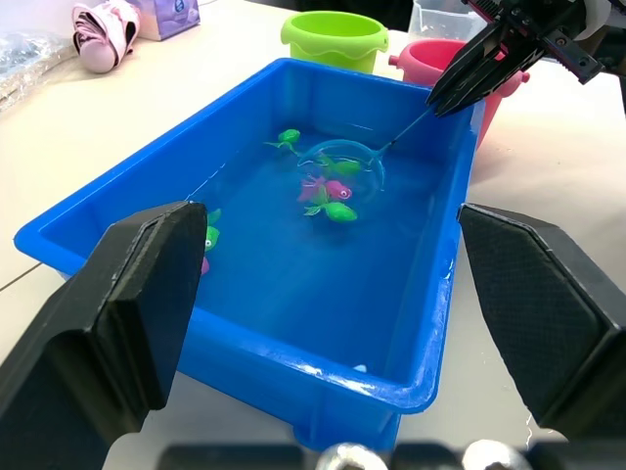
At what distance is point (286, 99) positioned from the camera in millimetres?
355

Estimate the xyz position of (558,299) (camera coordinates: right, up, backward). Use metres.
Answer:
(0.040, -0.011, -0.061)

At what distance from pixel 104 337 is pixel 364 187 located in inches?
10.16

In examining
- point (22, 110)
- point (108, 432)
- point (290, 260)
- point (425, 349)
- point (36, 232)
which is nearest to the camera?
point (108, 432)

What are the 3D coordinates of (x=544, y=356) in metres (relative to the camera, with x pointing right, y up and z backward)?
(0.040, -0.022, -0.065)

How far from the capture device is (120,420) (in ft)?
0.206

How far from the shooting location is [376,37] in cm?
37.6

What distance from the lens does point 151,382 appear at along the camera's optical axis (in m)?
0.065

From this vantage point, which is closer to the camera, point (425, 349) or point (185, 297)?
point (185, 297)

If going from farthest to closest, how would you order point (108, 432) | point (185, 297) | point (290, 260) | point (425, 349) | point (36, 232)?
1. point (290, 260)
2. point (36, 232)
3. point (425, 349)
4. point (185, 297)
5. point (108, 432)

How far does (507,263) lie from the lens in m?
0.076

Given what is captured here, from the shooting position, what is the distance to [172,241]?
7.1 centimetres

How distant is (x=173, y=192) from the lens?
0.812ft

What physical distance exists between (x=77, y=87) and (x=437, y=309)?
0.511 m

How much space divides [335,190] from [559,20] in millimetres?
170

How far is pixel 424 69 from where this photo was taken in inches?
11.16

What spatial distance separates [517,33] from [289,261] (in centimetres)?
20.1

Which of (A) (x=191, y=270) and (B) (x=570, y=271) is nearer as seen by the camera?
(B) (x=570, y=271)

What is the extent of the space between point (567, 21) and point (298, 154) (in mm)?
208

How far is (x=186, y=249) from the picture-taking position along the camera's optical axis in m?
0.080

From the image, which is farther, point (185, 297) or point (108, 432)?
point (185, 297)

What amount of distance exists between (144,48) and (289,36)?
0.309 meters

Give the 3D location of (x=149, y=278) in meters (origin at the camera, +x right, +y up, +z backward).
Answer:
(-0.026, -0.007, -0.060)
